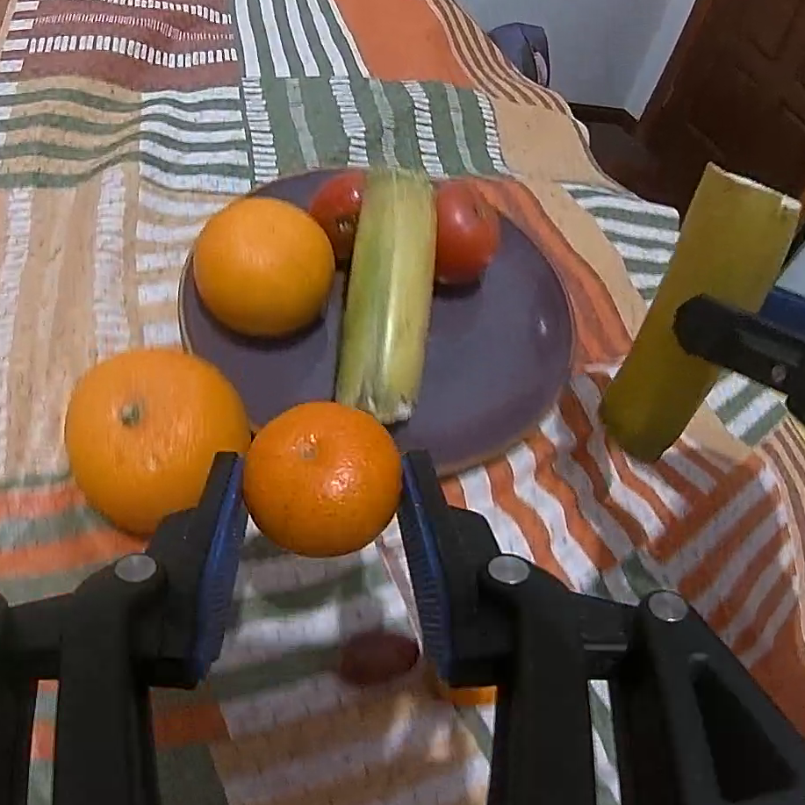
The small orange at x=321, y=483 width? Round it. Approx. 3 centimeters.
